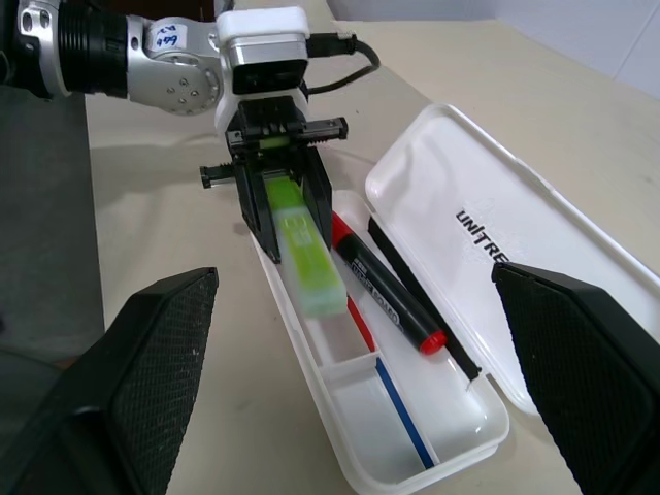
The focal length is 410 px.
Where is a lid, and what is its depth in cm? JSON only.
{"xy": [461, 206], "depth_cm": 26.4}
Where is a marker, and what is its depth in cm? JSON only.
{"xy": [410, 319], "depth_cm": 24.3}
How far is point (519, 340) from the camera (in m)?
0.09
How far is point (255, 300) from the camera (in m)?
0.26
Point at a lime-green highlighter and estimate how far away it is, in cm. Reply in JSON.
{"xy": [315, 283], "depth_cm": 20.5}
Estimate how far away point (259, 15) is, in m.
0.20
